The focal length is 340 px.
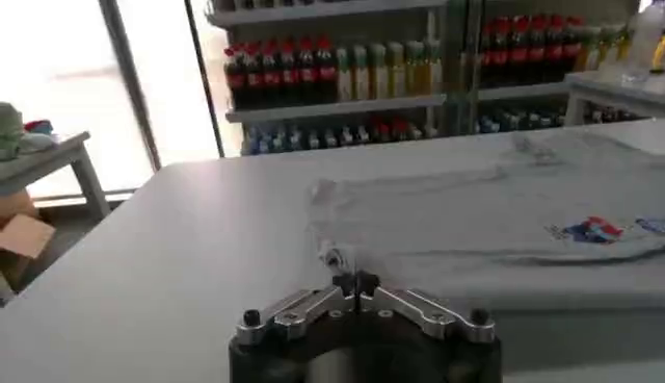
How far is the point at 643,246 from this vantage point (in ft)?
1.092

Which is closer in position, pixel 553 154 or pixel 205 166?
pixel 553 154

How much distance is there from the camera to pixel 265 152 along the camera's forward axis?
143.9 centimetres

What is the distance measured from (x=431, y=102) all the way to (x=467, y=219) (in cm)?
107.2

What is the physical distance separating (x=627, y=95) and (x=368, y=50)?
2.792 ft

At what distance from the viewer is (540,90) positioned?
1.369 meters

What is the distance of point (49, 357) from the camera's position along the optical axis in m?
0.277

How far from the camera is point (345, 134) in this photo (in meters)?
1.483

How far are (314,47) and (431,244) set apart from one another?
1.175 metres

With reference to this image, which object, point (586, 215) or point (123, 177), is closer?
point (586, 215)

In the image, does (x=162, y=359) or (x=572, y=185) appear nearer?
(x=162, y=359)

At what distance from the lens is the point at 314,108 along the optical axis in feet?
4.444

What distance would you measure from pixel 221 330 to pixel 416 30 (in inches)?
65.32

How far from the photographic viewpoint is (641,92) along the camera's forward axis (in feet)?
3.038

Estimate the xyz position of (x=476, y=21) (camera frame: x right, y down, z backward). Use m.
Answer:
(0.484, -0.591, -1.155)

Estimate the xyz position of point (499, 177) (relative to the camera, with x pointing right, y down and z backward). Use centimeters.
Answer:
(24.1, -2.7, -49.7)

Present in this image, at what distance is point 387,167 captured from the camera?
579mm

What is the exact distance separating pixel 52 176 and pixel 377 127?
2138 mm

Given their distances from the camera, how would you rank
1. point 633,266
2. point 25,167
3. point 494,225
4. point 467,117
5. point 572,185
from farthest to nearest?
point 467,117, point 25,167, point 572,185, point 494,225, point 633,266

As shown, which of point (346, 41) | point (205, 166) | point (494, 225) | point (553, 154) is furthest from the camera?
point (346, 41)

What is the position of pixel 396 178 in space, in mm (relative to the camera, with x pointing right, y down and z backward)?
(95, -27, -523)

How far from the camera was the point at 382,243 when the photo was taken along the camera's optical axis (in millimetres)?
377

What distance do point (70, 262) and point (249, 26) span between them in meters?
1.429
